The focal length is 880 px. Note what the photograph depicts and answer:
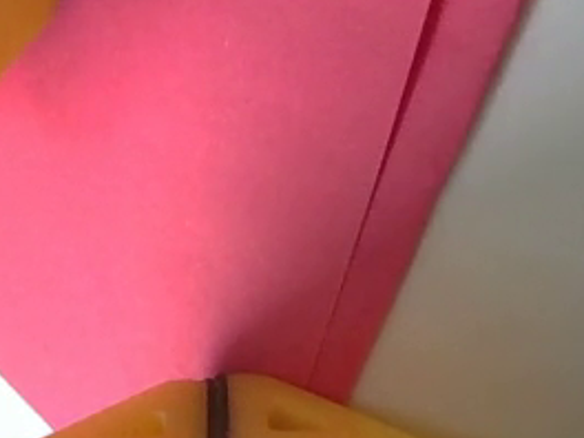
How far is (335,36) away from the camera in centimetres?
7.4

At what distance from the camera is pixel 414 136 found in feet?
0.24

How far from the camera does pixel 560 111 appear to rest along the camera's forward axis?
0.216 feet

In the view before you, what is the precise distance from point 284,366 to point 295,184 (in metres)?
0.02

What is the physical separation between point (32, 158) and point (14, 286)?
0.069ft

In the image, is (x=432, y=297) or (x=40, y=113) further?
(x=40, y=113)

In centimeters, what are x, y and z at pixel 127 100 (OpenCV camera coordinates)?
(-1.8, -1.3, 9.2)

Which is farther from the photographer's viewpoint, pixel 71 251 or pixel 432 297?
pixel 71 251

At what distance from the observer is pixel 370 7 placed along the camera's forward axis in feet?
0.23

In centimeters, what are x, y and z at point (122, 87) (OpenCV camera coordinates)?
(-1.8, -1.4, 9.1)

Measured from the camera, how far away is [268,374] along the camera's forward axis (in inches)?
3.68

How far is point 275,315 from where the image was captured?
90 millimetres

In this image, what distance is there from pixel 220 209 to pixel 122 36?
0.02 m

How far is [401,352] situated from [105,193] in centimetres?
3.8

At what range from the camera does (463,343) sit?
7.8cm

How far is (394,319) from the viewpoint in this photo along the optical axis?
0.08 m

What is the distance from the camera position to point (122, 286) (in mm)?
103

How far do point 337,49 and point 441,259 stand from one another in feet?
0.07

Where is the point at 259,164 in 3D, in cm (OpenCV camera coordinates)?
(-0.3, -0.5, 8.4)
